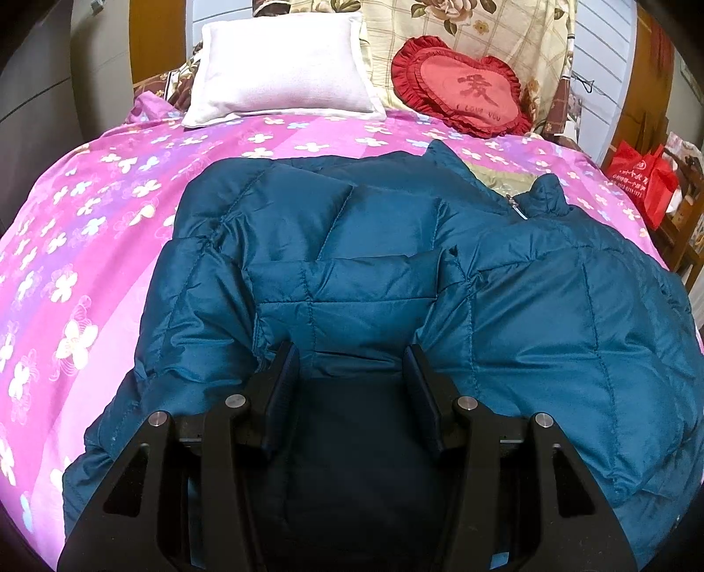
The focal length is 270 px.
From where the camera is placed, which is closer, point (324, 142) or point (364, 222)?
point (364, 222)

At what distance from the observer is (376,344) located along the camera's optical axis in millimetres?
121

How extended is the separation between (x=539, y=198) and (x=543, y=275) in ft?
0.545

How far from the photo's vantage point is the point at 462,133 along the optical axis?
57.3 cm

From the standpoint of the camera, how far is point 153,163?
28.7cm

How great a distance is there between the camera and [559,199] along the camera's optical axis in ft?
0.730

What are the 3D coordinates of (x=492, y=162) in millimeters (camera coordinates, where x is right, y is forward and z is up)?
(233, 363, 205)

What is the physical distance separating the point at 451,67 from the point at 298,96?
1.567ft

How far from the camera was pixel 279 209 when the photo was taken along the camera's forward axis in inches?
5.32

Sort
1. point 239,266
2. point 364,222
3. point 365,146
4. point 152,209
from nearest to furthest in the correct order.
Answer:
point 239,266, point 364,222, point 152,209, point 365,146

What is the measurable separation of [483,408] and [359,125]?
0.457 metres

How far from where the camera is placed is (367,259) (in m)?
0.127

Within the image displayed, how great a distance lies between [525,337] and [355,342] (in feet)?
0.261

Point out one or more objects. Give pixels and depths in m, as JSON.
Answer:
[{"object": "quilted teal puffer jacket", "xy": [352, 246], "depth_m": 0.133}]

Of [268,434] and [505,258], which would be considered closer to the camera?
[268,434]

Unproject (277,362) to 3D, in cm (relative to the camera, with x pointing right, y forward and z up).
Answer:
(-2.6, 9.4, -2.7)

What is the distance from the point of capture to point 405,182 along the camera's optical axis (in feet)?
0.602

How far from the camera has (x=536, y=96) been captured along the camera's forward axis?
51.5cm
